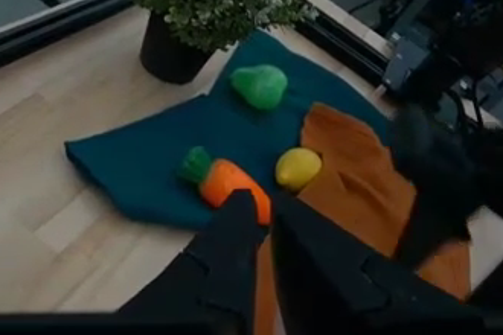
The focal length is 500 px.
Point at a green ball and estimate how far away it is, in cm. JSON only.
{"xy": [259, 87], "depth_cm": 52.7}
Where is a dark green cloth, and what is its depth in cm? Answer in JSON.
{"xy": [140, 165], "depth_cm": 40.9}
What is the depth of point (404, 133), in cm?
25.9
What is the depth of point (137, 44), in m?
0.543
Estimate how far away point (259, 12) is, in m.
0.414
